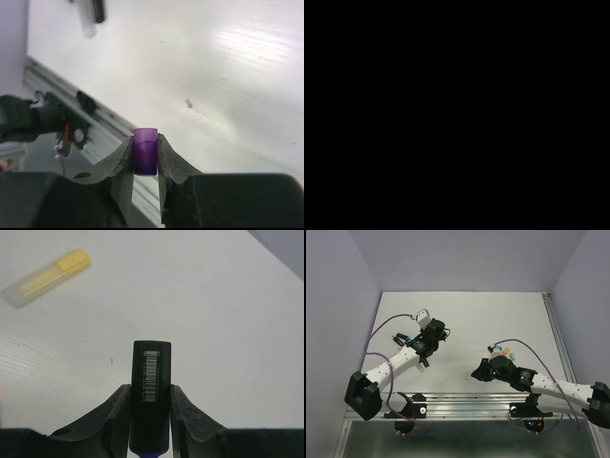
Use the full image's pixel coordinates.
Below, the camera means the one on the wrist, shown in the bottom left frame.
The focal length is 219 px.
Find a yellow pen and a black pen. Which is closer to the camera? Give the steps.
Yellow pen: at (46, 277), depth ≈ 27.0 cm
Black pen: at (151, 370), depth ≈ 13.9 cm
Compare the depths: 13.9 < 27.0
Closer: black pen
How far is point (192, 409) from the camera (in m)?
0.098
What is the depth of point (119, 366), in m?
0.312
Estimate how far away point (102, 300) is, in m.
0.310
